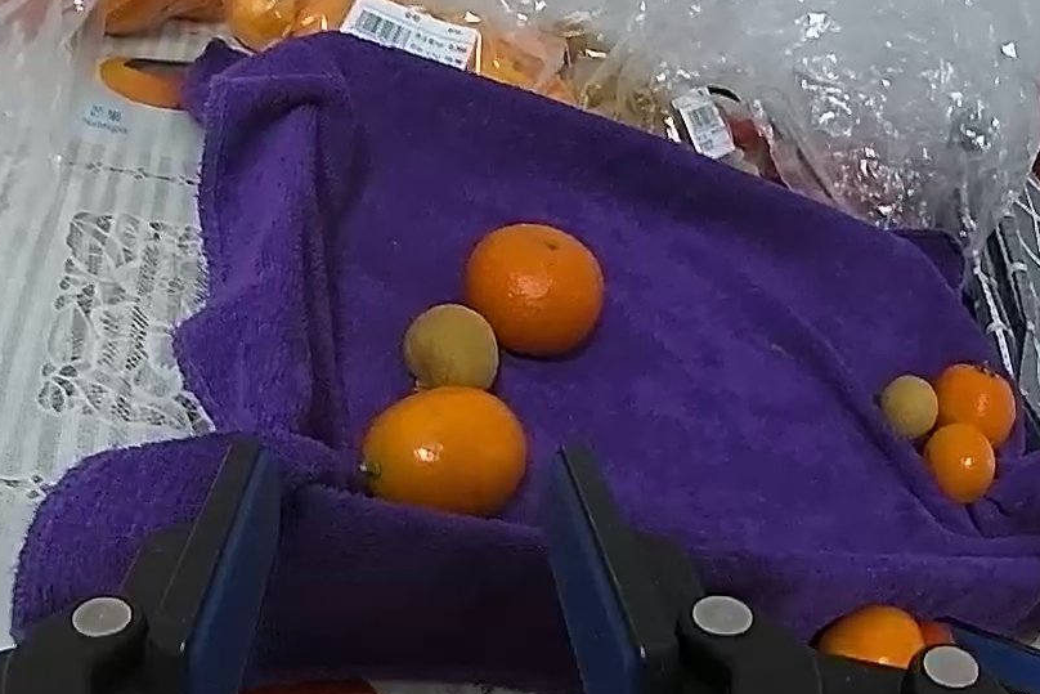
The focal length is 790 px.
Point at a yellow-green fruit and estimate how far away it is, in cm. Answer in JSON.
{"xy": [448, 349], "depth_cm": 19.9}
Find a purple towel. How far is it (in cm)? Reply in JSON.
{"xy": [756, 326], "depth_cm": 29.8}
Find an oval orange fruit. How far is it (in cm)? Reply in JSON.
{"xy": [955, 453], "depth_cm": 24.1}
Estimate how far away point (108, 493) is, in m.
0.125
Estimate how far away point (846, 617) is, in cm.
16.4
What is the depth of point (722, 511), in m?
0.211
